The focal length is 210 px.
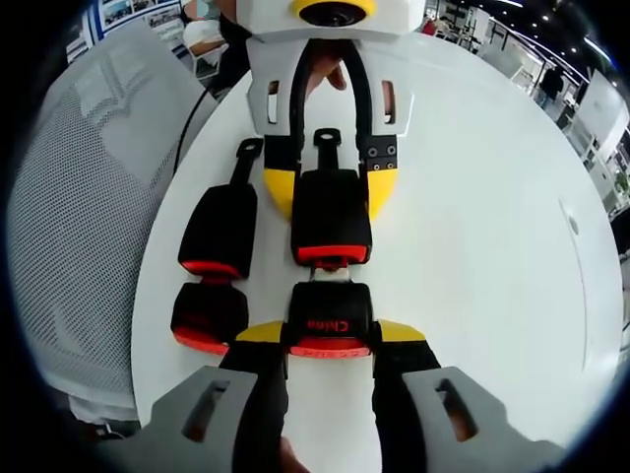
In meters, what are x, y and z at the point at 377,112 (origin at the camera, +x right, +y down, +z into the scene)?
(0.031, -0.069, 0.099)

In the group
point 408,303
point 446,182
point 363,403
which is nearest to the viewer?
point 363,403

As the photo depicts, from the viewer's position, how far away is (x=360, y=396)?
0.105 meters

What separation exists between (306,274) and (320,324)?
4.4cm

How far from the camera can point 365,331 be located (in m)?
0.102

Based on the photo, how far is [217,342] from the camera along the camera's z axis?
0.318 feet

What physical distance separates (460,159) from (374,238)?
0.169m

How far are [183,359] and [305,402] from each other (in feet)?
0.313

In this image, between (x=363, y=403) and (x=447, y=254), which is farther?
(x=447, y=254)

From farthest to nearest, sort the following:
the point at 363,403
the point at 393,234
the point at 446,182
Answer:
1. the point at 446,182
2. the point at 393,234
3. the point at 363,403

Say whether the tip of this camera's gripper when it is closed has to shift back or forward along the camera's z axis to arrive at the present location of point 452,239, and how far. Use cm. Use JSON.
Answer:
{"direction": "forward", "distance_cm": 2.9}

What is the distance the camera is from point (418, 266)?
0.475ft

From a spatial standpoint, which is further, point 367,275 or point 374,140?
point 367,275

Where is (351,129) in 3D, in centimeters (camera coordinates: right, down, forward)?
(3.4, -12.2, 21.6)

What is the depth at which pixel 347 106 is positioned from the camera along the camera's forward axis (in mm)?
242

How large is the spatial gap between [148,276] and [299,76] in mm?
200

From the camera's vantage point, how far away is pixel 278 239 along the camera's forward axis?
6.11 inches

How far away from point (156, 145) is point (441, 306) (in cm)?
34.9

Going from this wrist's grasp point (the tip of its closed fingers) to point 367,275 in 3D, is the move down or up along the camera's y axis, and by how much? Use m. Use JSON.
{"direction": "up", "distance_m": 0.034}

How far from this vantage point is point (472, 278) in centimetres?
13.9

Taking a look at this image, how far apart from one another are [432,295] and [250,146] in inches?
8.61

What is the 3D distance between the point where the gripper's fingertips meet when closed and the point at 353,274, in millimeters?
43

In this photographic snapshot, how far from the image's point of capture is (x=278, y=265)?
14.6 centimetres

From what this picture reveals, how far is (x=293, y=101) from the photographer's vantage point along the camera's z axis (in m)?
0.099

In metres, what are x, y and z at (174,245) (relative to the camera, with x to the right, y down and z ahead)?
(-0.132, 0.009, 0.154)

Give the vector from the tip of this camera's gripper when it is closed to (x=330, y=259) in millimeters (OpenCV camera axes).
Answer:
(1, -47, 2)

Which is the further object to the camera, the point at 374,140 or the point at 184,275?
the point at 184,275
